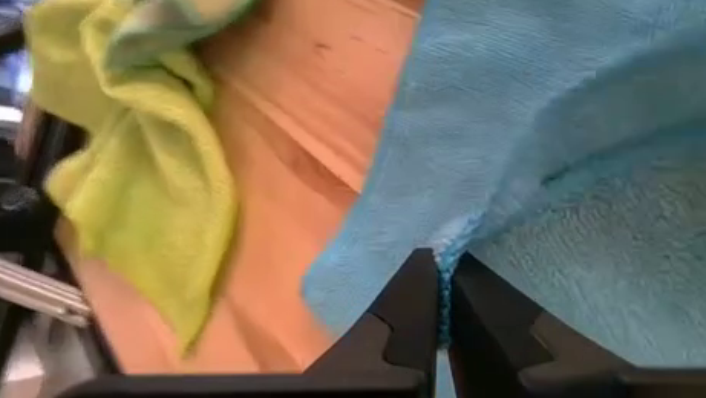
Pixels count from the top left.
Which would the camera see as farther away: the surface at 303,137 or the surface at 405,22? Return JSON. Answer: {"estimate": "surface at 303,137"}
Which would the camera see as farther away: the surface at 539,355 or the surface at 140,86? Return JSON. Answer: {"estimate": "surface at 140,86"}
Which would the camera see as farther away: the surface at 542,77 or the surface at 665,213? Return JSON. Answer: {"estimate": "surface at 542,77"}
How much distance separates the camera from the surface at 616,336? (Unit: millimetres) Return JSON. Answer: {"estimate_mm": 155}
